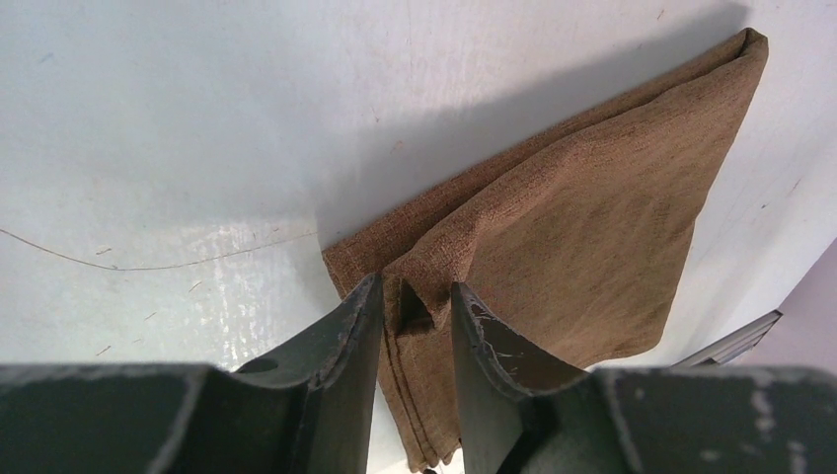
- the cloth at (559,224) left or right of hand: right
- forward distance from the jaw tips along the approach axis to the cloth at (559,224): 2.6 inches
